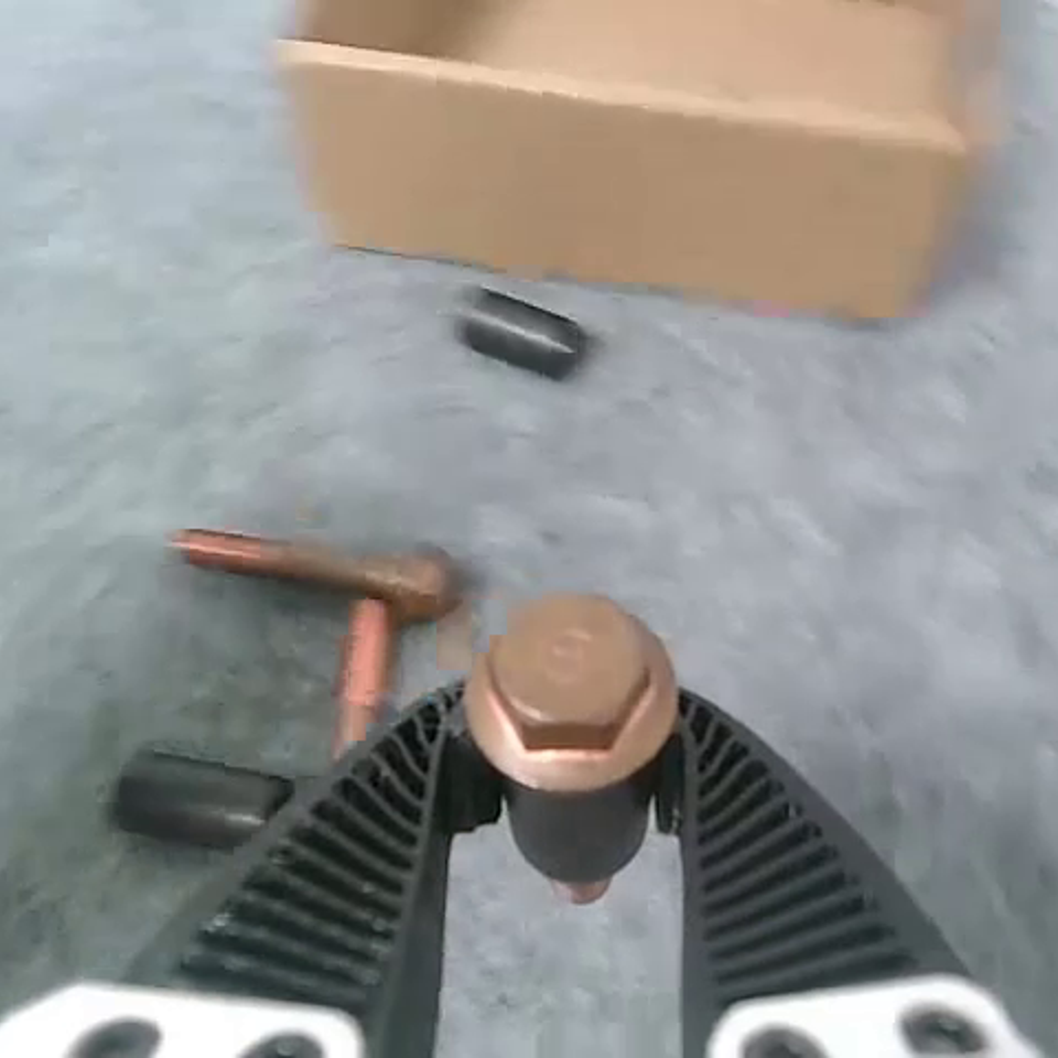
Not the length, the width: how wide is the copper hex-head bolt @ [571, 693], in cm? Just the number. 2.1
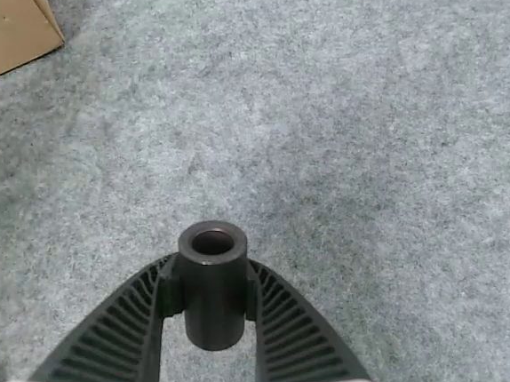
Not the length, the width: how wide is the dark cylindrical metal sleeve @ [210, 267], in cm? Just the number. 1.8
